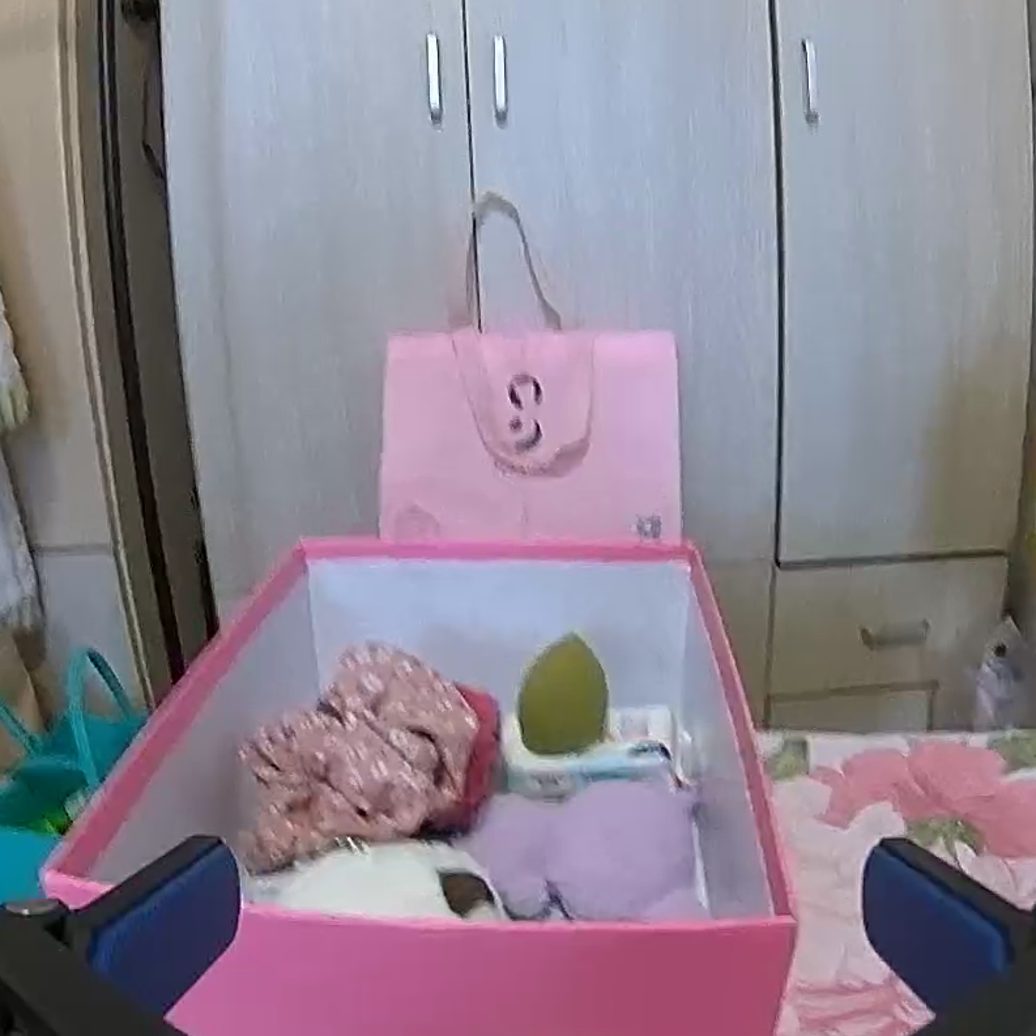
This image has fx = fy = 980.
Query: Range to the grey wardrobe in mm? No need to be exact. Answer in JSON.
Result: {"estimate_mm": 956}
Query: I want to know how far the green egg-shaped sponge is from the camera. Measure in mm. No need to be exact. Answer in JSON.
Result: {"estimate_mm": 420}
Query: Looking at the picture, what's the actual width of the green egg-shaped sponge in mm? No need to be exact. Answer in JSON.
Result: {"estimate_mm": 39}
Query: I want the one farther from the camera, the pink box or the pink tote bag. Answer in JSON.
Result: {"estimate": "pink tote bag"}
